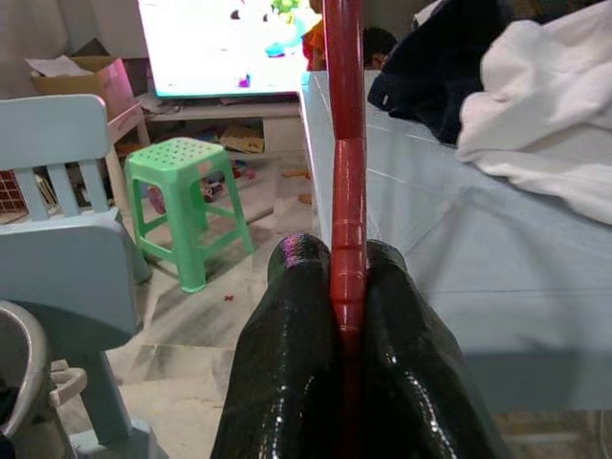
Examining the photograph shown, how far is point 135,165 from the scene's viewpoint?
1.197 m

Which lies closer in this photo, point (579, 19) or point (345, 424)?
point (345, 424)

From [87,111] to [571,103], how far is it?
47.24 inches

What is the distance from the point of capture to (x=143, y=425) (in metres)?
0.625

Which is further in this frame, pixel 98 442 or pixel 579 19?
pixel 98 442

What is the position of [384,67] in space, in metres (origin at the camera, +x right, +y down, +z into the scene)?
(0.091, -0.192, 0.449)

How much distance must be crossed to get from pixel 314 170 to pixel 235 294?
1.024 metres

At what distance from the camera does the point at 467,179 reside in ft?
0.989

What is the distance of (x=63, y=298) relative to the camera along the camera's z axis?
47.7 cm

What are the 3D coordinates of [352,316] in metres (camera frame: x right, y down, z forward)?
(0.008, 0.015, 0.067)

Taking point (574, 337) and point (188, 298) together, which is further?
point (188, 298)

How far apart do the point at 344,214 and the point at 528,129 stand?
0.240 m

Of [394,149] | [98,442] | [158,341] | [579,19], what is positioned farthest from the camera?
[158,341]

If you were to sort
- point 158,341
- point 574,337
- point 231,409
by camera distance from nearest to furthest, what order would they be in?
point 231,409, point 574,337, point 158,341

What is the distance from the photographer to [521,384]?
0.157 metres

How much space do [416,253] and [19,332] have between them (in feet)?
1.351

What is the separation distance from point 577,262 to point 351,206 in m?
0.189

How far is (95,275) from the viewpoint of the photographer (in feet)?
1.570

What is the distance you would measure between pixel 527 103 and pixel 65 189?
1.270m

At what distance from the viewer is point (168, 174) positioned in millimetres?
1133

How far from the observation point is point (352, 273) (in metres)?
0.070

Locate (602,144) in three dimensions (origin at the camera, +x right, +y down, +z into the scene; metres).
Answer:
(0.176, -0.051, 0.226)

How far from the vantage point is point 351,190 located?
0.078 m
